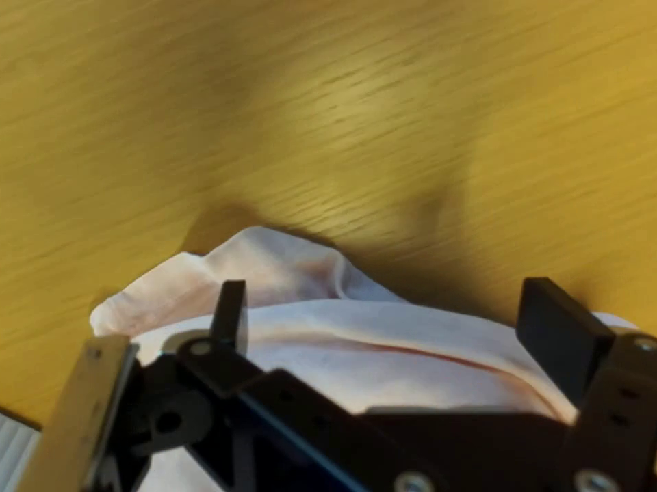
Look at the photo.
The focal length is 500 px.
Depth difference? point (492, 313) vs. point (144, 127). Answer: by 4.9 centimeters
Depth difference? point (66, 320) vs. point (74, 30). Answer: by 3.6 centimeters
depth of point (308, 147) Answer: I'd estimate 19.1 centimeters.
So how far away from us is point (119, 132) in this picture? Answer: Somewhere near 17.7 centimeters.
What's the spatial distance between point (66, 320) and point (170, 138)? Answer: Estimated: 8.7 centimeters.
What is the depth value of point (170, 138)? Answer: It's roughly 18.1 centimeters from the lens.
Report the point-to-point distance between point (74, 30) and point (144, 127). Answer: 3.8 centimeters or so.
